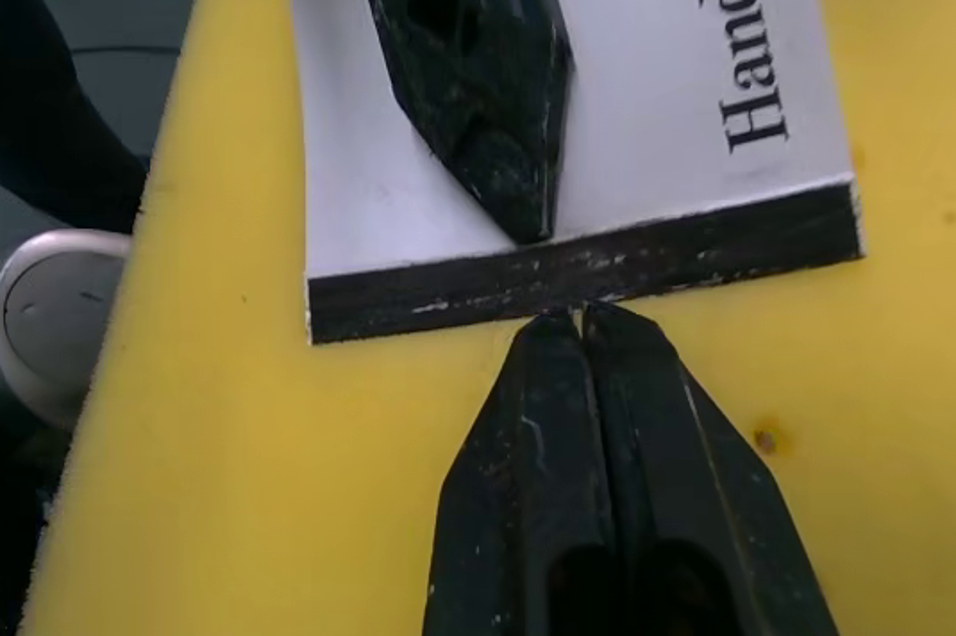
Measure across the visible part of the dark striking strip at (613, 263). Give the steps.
Real span ≈ 8.0 cm
Edge pixels: (311, 318), (856, 220)
Span in the image = √((856 - 311)² + (318 - 220)²) = 554 px
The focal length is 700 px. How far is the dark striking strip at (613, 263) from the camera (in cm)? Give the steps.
Depth = focal length × real span / span in the image = 700 × 8.0 / 554 = 10.1 cm
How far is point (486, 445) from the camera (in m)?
0.07
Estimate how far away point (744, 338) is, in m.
0.09
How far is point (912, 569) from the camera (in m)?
0.08
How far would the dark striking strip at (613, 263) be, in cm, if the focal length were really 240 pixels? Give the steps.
Depth = focal length × real span / span in the image = 240 × 8.0 / 554 = 3.5 cm
